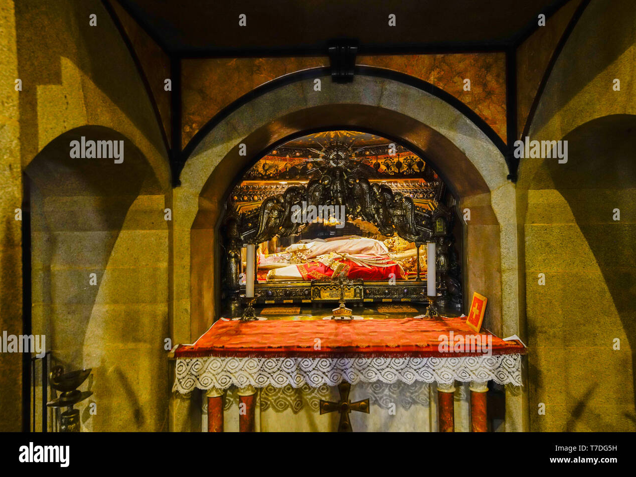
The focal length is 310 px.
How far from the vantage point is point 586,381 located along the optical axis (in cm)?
268

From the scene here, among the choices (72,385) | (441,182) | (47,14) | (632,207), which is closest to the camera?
(47,14)

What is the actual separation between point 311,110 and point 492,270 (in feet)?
7.61

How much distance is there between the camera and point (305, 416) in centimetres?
297

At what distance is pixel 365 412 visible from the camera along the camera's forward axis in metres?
2.76

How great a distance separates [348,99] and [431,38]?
857mm

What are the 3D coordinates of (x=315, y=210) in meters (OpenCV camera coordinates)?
(-0.03, -0.33, 3.52)

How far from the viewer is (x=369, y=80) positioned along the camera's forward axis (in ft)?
9.38

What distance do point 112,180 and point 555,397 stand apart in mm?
4243

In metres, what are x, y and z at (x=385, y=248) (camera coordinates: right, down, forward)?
(0.87, 0.13, 3.96)

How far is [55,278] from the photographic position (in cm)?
279

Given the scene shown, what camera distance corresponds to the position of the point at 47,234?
2.74 meters

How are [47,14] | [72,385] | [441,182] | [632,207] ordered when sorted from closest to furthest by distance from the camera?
[47,14] < [72,385] < [632,207] < [441,182]

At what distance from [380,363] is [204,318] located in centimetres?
179

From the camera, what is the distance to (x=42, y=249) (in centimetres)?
275

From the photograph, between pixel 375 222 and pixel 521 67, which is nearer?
pixel 521 67

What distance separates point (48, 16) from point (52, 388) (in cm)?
238

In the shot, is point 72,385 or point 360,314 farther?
point 360,314

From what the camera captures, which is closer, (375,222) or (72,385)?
(72,385)

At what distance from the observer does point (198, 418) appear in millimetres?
2963

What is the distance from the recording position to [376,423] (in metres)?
3.00

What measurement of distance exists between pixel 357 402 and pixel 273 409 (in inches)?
33.2

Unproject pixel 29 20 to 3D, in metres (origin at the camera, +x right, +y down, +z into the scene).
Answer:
(-1.45, -1.10, 1.54)
